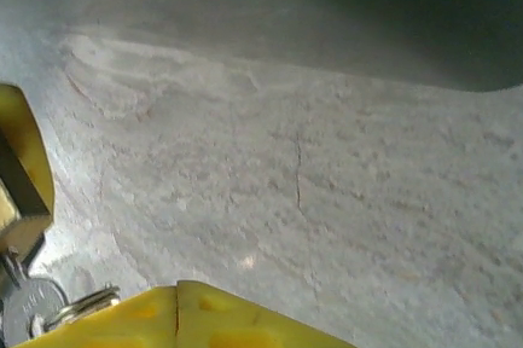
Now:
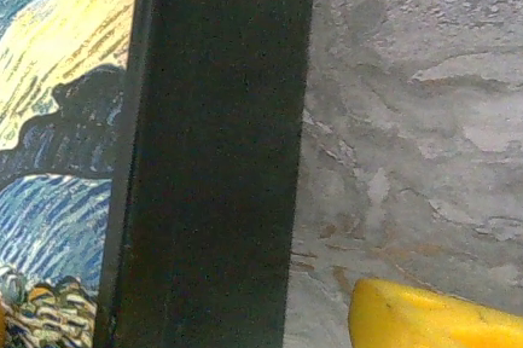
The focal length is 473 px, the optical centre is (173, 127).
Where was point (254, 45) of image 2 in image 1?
out of view
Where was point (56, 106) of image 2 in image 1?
out of view
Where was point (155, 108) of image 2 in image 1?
out of view
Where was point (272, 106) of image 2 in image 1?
out of view
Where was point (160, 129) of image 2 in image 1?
out of view
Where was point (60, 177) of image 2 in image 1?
out of view
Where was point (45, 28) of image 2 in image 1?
out of view
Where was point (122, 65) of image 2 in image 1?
out of view
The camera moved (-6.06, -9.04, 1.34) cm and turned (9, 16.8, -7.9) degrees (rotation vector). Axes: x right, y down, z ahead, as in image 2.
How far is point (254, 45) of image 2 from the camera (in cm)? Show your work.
Same point in image 1: out of view, so can't triangulate
Depth by eye ≈ 11.8 cm
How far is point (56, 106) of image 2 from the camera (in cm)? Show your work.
Same point in image 1: out of view, so can't triangulate
Depth by eye ≈ 9.5 cm
